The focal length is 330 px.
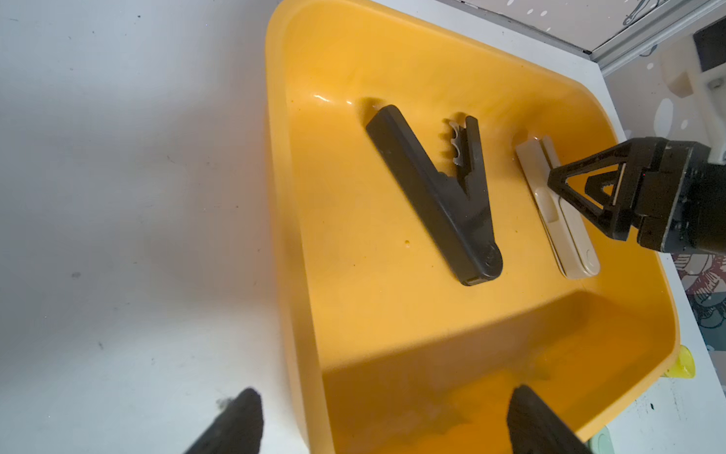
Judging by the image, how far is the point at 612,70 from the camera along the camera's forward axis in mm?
587

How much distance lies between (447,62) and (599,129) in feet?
0.67

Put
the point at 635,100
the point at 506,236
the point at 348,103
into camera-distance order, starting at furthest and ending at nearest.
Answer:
the point at 635,100
the point at 506,236
the point at 348,103

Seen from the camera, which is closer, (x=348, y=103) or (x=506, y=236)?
(x=348, y=103)

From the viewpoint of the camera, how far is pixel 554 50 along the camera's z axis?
1.548ft

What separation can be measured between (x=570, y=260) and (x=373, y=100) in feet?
0.80

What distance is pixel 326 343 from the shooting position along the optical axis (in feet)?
0.64

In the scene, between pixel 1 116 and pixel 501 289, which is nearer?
pixel 1 116

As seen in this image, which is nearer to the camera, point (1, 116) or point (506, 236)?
point (1, 116)

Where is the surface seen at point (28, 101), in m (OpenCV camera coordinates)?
(-0.155, -0.055, 0.161)

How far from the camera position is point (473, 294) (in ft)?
0.85

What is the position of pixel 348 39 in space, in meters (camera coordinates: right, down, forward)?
(-0.008, -0.107, 0.197)

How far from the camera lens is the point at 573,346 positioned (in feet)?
0.97

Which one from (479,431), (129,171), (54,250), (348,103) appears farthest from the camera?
(348,103)

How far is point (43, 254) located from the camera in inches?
5.95

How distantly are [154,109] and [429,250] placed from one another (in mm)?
193

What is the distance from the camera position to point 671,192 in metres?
0.20

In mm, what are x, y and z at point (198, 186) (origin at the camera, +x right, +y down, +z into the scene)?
(-89, -21, 187)

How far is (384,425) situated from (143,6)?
27.0 cm

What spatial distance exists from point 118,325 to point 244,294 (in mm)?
54

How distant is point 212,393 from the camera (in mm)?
167

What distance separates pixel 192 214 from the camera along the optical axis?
0.18 m

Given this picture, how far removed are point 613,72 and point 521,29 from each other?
0.876 feet
